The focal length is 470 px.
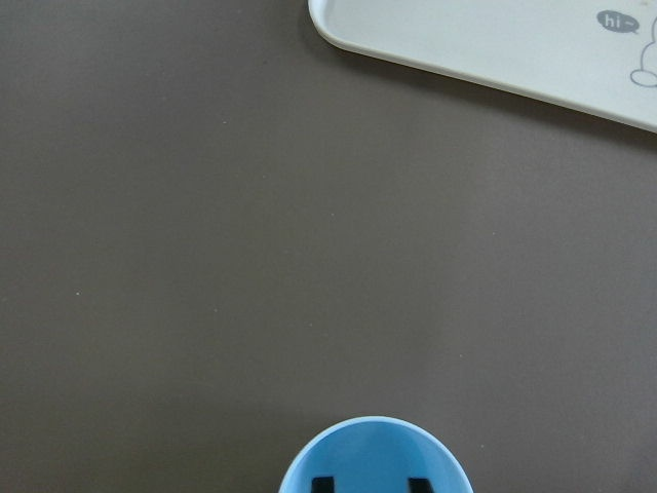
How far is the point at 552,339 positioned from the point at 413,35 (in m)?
0.215

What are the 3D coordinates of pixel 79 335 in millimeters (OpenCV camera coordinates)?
(-147, 53, 278)

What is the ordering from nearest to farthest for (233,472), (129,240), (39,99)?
(233,472) < (129,240) < (39,99)

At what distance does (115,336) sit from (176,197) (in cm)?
9.0

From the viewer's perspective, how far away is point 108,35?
1.071ft

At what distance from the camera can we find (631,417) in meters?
0.263

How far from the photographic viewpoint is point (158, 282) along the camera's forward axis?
0.285 m

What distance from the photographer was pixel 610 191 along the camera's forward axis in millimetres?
294

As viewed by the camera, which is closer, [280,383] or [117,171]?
[280,383]

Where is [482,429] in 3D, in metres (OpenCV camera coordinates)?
(0.085, 0.102, 0.263)

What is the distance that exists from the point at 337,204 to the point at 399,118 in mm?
71

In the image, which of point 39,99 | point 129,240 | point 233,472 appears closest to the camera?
point 233,472

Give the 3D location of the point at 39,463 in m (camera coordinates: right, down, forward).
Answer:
(-0.161, 0.121, 0.262)

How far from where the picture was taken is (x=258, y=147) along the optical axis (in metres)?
0.305

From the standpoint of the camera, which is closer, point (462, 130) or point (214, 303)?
point (214, 303)

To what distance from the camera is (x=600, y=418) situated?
263 mm

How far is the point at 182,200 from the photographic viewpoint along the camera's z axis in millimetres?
297

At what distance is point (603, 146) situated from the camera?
0.301 m

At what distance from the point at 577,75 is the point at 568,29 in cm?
3.6

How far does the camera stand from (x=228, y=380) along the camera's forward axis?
0.888ft

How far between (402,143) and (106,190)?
0.190 m

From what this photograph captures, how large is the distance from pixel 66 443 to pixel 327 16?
31.1cm

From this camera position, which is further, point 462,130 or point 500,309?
point 462,130
